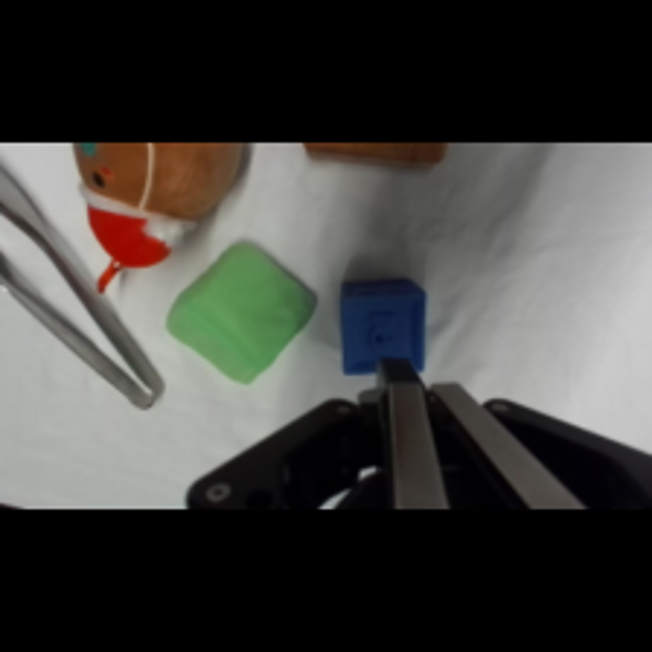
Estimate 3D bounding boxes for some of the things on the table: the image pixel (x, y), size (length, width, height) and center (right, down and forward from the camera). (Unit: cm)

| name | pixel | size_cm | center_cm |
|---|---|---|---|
| blue cube | [379, 321] | [5.8, 5.5, 5.3] | [4.0, -0.3, 26.1] |
| green block | [245, 309] | [9.1, 7.8, 4.9] | [-6.3, -0.8, 26.5] |

